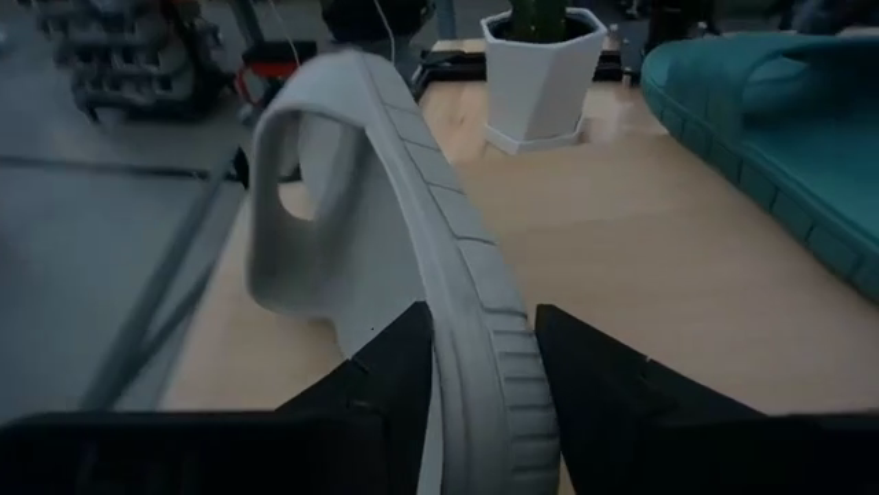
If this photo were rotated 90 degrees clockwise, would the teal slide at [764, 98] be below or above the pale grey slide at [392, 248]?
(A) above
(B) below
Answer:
B
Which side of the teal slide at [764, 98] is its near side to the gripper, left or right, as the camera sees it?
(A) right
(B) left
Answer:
B
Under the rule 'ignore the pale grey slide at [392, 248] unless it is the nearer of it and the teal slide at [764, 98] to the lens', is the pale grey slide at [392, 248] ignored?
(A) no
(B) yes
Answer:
A
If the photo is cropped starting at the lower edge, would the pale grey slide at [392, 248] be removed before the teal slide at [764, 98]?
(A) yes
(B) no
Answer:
A
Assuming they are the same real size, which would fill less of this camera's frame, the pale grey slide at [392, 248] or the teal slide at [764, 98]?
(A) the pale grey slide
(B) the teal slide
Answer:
B
